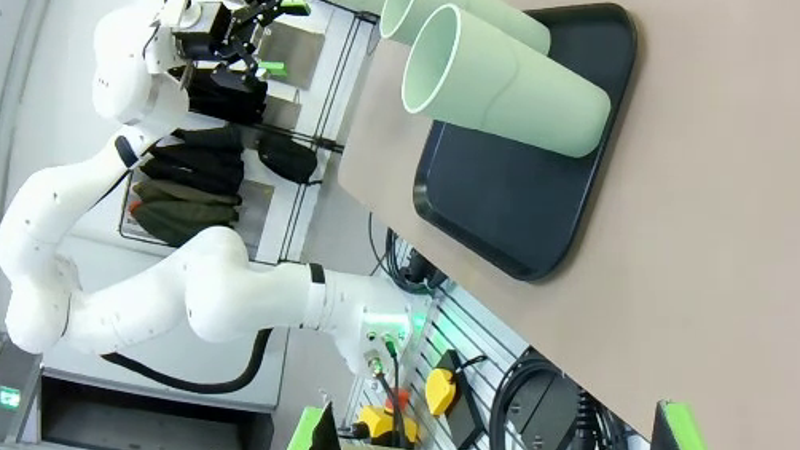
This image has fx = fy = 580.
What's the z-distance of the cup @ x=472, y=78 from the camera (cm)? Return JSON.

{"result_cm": 39.1}

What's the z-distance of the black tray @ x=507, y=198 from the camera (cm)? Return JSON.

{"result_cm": 57.9}

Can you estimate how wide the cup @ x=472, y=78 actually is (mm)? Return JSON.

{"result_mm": 74}

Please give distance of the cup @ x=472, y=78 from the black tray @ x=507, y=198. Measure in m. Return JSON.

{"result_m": 0.203}

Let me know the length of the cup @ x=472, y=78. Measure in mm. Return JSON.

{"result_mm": 170}

